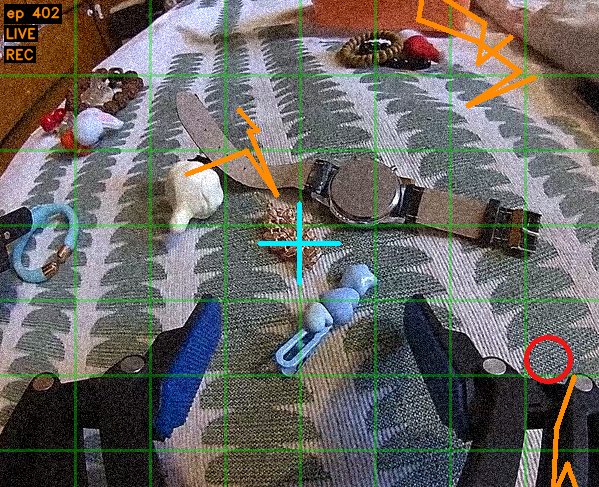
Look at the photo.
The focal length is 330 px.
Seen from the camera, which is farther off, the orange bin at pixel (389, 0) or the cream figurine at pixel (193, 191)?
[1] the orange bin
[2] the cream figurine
1
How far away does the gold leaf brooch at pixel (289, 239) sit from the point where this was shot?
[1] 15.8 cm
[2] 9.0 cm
1
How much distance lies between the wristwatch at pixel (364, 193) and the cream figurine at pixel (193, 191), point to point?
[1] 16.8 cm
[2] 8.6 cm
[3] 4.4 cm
2
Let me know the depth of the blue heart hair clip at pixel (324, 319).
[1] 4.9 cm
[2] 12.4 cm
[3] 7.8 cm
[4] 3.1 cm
2
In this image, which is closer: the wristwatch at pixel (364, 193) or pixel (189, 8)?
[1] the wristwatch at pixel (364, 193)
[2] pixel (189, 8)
1
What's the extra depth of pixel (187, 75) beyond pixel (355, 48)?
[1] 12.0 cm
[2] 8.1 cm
2
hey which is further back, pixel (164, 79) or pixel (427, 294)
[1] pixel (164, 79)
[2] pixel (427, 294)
1
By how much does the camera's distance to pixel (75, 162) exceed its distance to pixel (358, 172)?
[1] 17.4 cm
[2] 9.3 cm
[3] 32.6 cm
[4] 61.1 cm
2
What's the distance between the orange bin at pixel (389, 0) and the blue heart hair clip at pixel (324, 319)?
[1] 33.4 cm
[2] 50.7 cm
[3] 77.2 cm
1
